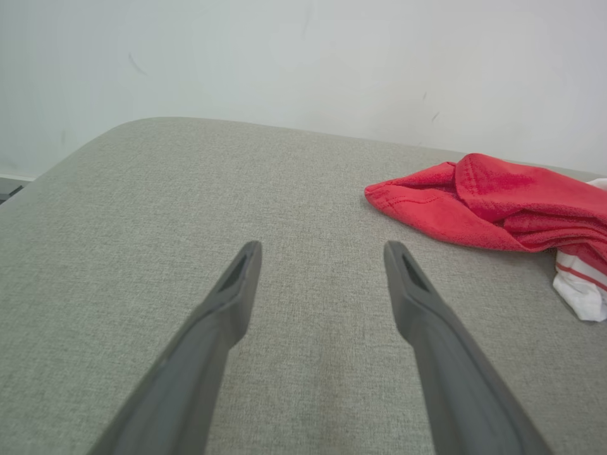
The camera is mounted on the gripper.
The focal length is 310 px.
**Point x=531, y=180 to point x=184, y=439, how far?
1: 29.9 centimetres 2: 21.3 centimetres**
1

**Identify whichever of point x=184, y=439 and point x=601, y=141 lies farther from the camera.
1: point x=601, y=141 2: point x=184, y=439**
1

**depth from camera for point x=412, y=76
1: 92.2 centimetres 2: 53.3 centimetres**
2

